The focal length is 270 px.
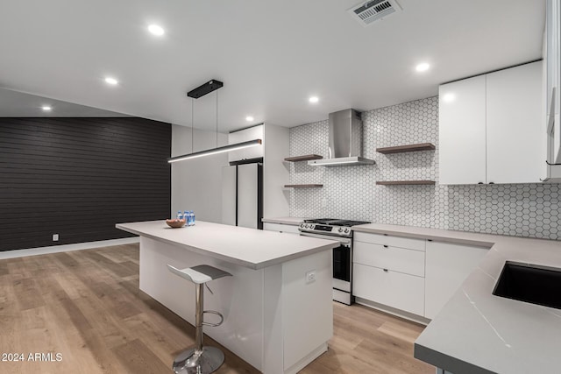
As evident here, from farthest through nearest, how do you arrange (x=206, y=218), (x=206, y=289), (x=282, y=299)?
1. (x=206, y=218)
2. (x=206, y=289)
3. (x=282, y=299)

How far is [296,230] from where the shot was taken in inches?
154

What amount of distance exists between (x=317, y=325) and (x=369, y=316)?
41.8 inches

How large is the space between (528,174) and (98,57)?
3.88m

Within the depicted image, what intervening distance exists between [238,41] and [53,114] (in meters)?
5.75

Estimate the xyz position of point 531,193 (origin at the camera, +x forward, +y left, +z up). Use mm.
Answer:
(2592, -2394, -58)

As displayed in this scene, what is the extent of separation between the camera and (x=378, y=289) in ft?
10.0

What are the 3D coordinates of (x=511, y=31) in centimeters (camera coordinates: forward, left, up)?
(194, -165, 111)

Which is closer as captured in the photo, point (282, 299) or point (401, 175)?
point (282, 299)

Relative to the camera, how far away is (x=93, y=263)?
4.98 m

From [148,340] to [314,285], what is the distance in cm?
159

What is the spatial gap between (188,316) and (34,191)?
17.5ft

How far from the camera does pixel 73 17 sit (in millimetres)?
1874

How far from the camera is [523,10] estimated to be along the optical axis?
1726mm

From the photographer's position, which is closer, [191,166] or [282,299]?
[282,299]

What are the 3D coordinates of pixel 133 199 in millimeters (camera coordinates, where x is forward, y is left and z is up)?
(6910, 3732, -312)

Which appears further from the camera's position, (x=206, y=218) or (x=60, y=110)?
(x=206, y=218)

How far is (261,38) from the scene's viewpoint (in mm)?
2133

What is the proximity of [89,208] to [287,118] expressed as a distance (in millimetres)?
5218

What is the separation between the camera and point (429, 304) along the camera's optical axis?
2.69 meters

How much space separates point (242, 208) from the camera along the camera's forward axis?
4.78 metres

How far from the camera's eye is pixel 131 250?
5.98 m

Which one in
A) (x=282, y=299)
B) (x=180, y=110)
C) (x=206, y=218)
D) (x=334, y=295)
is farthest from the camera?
(x=206, y=218)
